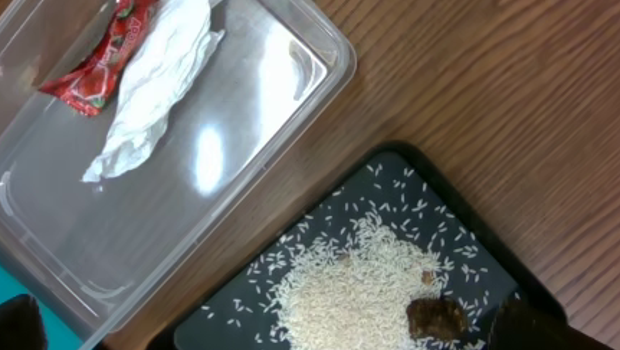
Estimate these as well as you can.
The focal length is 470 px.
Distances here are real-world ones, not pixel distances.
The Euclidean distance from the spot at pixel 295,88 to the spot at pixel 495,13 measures 16.2 centimeters.
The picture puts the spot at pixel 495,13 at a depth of 36.3 centimeters.
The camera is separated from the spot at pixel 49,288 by 39.5 centimeters.
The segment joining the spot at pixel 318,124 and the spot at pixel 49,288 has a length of 27.6 centimeters.
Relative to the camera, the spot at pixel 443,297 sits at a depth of 38.2 centimeters.
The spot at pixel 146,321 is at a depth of 40.1 centimeters.
